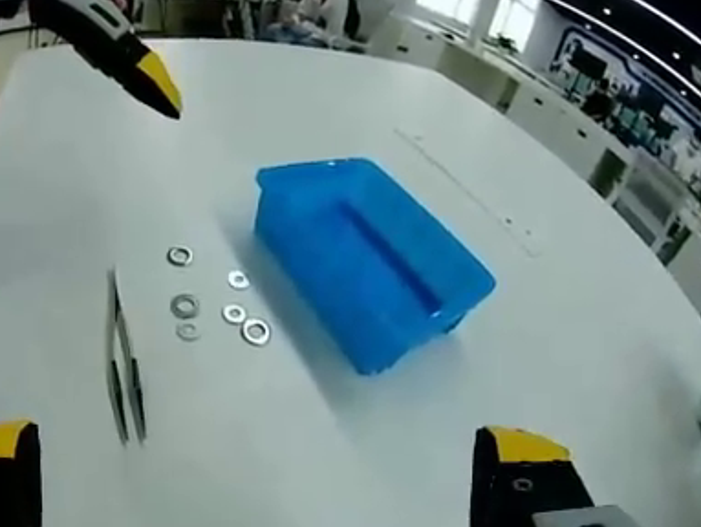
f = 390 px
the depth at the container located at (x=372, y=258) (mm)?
334 millimetres
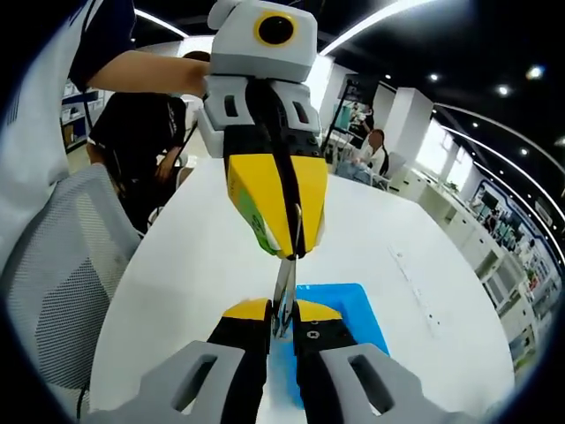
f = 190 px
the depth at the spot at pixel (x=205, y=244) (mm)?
309 millimetres
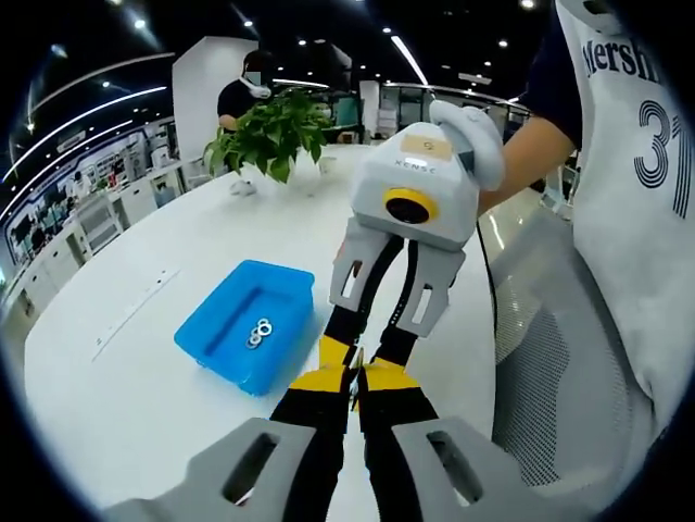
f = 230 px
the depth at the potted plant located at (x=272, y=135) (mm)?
485 millimetres
